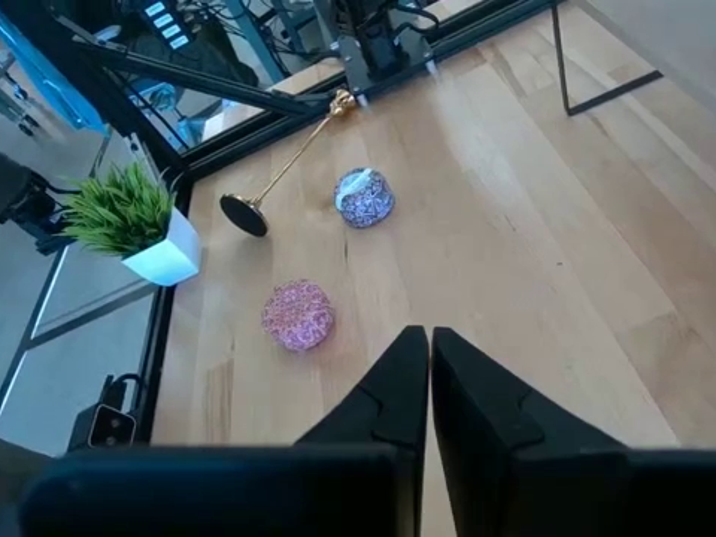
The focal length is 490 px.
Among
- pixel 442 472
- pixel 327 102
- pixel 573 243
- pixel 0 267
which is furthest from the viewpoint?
pixel 0 267

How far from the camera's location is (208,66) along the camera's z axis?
2.03m

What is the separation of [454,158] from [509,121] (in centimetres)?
7.6

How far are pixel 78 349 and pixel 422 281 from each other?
2.13 meters

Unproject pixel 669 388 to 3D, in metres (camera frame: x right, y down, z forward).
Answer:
(0.203, 0.078, 0.303)

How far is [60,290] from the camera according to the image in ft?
8.34

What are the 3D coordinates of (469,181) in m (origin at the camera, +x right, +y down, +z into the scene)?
(0.117, -0.092, 0.502)

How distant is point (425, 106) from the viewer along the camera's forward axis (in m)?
0.62

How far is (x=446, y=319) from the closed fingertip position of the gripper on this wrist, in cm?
30.9

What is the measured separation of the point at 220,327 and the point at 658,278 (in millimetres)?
421

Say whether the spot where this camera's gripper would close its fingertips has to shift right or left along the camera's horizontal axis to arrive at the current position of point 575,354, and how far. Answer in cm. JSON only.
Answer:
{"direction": "right", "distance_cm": 14.1}

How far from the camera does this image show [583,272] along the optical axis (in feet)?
1.25

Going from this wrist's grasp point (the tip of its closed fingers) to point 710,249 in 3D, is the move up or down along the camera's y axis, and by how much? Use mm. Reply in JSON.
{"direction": "up", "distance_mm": 32}

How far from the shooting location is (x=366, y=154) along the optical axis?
0.61 meters

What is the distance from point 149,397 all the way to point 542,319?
0.40 m

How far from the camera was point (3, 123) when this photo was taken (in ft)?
13.39

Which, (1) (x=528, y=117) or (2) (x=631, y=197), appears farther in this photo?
(1) (x=528, y=117)

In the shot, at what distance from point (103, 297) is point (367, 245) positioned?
7.131 feet

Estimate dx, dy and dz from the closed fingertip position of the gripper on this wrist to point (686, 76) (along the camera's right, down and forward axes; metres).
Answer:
(0.171, -0.128, 0.155)

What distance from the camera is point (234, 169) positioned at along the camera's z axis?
2.418 ft

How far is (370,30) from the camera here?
0.65 meters

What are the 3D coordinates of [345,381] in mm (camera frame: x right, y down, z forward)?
(-10, 97, 419)

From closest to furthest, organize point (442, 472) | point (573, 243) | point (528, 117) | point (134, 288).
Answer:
point (442, 472) → point (573, 243) → point (528, 117) → point (134, 288)

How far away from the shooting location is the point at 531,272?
403mm

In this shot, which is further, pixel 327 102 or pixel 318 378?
pixel 327 102

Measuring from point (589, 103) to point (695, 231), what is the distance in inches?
7.82

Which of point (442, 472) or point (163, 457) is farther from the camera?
point (442, 472)
